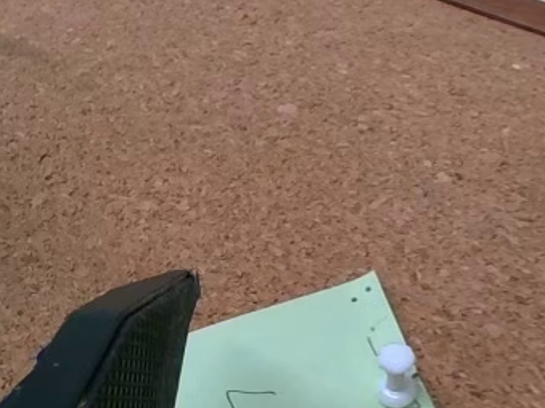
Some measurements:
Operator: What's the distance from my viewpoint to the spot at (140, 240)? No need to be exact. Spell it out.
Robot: one hundred sixty-two millimetres
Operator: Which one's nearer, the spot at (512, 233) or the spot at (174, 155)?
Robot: the spot at (512, 233)
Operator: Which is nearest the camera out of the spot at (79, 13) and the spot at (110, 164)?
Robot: the spot at (110, 164)
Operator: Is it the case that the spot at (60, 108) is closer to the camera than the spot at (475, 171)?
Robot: no
